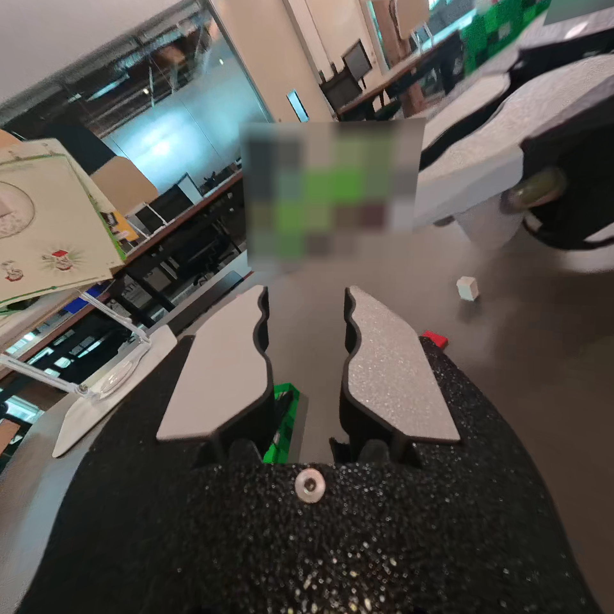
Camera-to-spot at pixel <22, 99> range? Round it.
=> 254 cm
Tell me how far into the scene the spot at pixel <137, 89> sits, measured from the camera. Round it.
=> 295 cm
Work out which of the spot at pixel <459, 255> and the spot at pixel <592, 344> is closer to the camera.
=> the spot at pixel <592, 344>
